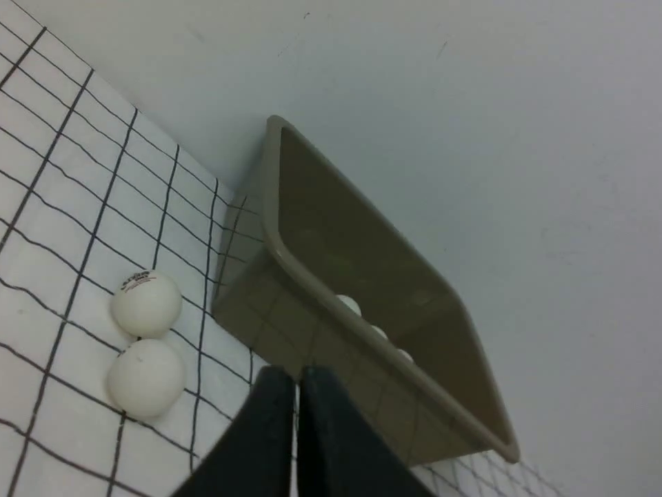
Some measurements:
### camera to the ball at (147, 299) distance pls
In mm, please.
372 mm or so.

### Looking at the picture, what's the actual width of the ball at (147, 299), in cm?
Roughly 3.9 cm.

